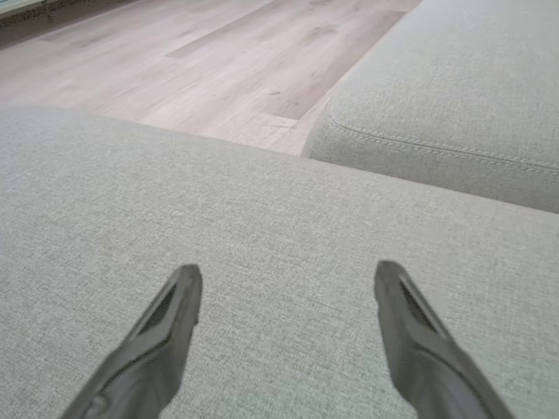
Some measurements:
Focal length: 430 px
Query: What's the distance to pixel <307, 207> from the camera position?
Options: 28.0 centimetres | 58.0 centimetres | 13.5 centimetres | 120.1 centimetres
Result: 28.0 centimetres
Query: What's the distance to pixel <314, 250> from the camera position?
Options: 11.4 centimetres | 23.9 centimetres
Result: 23.9 centimetres
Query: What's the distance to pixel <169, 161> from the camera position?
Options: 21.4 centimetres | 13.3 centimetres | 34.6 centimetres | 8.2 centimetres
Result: 34.6 centimetres
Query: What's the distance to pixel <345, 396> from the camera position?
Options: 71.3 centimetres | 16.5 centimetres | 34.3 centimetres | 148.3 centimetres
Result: 16.5 centimetres
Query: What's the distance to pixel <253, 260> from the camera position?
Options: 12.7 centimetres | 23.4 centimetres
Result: 23.4 centimetres
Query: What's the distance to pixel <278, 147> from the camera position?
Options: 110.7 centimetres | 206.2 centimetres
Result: 110.7 centimetres
